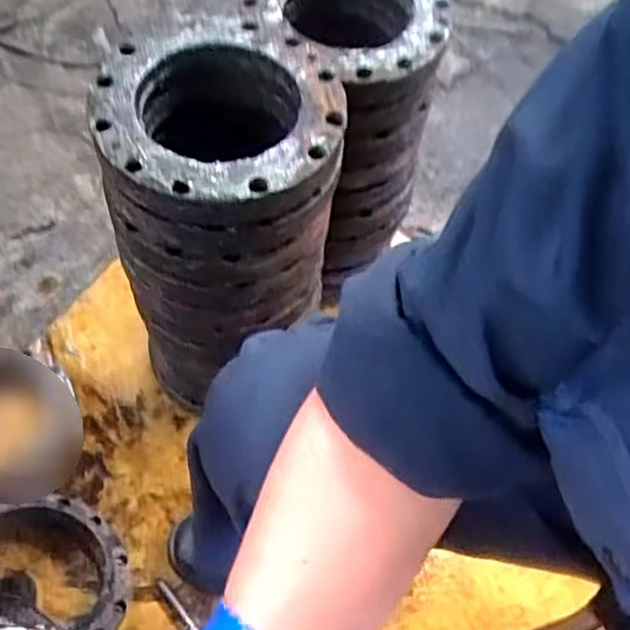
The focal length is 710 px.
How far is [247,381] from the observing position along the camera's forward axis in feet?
1.20

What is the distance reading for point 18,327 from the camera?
913mm

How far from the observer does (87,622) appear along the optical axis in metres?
0.67

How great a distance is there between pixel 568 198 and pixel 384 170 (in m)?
0.55

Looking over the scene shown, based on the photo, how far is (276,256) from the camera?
0.59 metres

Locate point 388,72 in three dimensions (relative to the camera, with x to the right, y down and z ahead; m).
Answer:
(0.066, -0.221, 0.661)

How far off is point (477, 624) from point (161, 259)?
52.8cm

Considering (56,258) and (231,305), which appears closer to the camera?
(231,305)

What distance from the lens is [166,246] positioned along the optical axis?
0.57 metres

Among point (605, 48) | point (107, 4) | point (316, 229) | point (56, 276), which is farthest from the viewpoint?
point (107, 4)

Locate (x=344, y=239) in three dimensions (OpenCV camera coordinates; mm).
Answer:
(33, -86, 824)

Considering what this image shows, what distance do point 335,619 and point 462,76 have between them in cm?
103.9

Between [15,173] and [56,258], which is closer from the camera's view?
[56,258]

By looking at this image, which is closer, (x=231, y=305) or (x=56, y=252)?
(x=231, y=305)

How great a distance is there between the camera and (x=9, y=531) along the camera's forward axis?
30.35 inches

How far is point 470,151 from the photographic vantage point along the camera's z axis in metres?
1.11

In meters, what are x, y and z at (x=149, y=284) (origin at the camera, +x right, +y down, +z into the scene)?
(-0.153, -0.028, 0.648)

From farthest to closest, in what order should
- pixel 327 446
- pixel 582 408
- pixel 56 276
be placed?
1. pixel 56 276
2. pixel 327 446
3. pixel 582 408

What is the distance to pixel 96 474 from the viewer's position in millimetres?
810

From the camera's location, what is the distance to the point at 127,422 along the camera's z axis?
86.1 cm

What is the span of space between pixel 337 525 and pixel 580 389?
0.11 metres

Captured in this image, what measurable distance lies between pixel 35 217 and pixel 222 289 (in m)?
0.55

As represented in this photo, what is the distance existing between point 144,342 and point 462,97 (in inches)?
24.98
